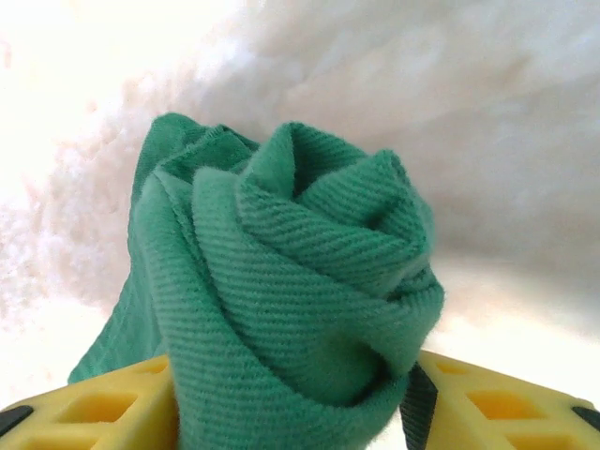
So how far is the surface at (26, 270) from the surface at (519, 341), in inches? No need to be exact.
Roughly 17 inches
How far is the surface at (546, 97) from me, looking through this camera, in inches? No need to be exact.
Roughly 4 inches
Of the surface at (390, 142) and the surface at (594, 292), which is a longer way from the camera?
The surface at (390, 142)
